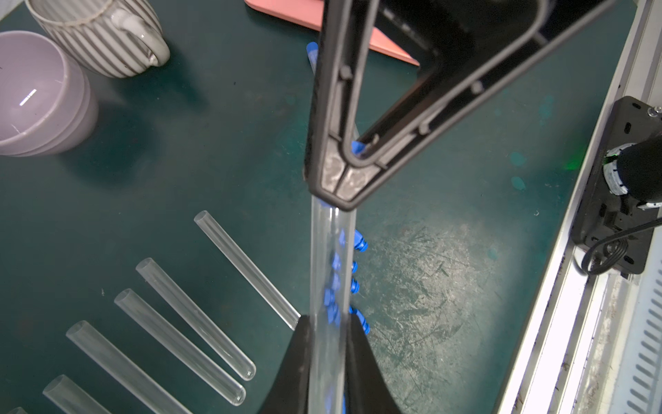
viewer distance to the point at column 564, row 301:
23.8 cm
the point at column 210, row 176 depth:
25.2 cm
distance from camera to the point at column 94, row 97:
24.4 cm
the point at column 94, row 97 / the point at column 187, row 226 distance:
16.2 cm
